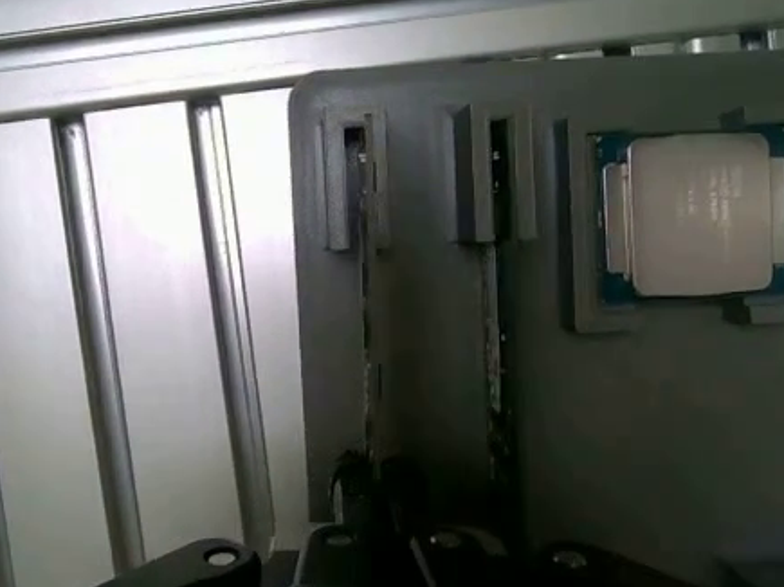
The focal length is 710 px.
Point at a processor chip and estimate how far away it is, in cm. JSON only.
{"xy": [692, 209], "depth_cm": 17.9}
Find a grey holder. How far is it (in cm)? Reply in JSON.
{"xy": [640, 427], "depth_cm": 19.5}
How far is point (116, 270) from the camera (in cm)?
20.3
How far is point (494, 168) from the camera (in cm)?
17.5
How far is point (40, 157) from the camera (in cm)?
20.1
